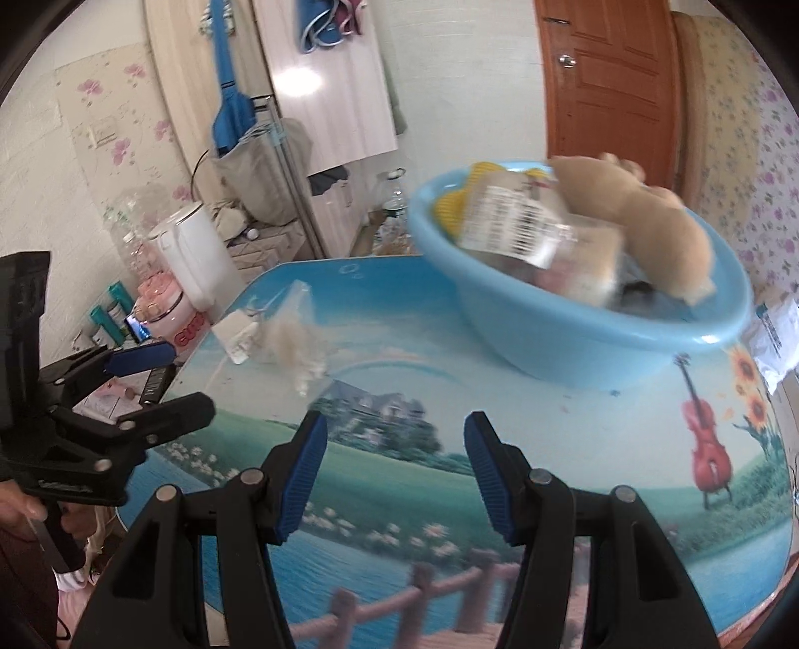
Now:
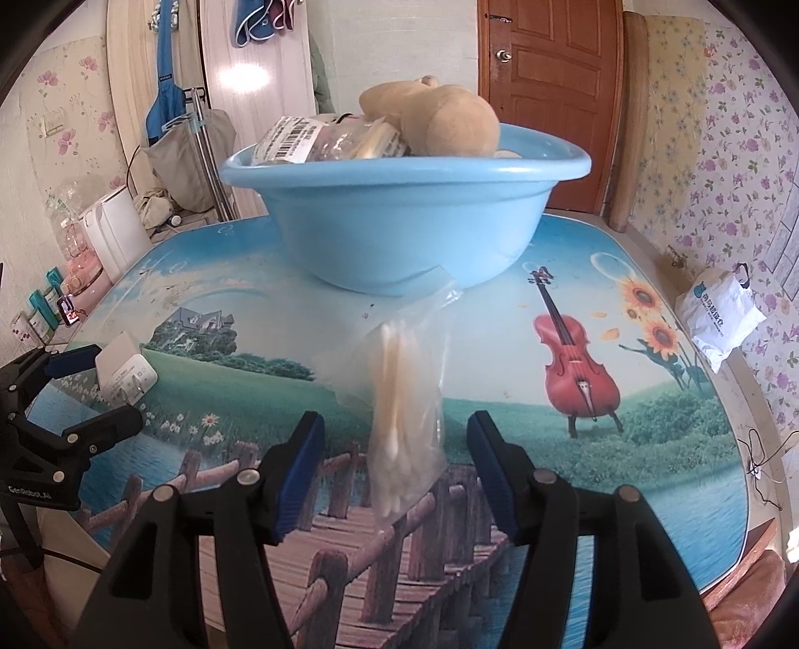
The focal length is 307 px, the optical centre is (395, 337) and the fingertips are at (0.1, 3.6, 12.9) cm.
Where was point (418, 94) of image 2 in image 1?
[642, 197]
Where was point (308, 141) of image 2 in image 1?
[547, 238]
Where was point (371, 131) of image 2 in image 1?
[601, 235]
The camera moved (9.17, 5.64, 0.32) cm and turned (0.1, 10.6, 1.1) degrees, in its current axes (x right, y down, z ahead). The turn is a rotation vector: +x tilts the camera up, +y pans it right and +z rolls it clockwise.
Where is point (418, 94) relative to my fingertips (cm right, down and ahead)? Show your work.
In image 1: (642, 197)
Lens distortion: too large to triangulate
Depth by eye ≈ 12.4 cm
Right of the camera ≈ 1.2 cm
Down from the camera ≈ -12.8 cm
Offset = (right, down, depth) - fingertips = (1.2, -12.8, 12.4) - (0.1, 3.6, 12.9) = (1.1, -16.4, -0.5) cm
Would closing now pinch that exact spot? no
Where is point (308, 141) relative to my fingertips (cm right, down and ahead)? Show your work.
In image 1: (547, 238)
Lens distortion: too large to triangulate
Depth by eye ≈ 13.3 cm
Right of the camera ≈ -4.6 cm
Down from the camera ≈ -10.3 cm
Offset = (right, down, depth) - fingertips = (-4.6, -10.3, 13.3) - (0.1, 3.6, 12.9) = (-4.7, -13.9, 0.4) cm
Would closing now pinch that exact spot? no
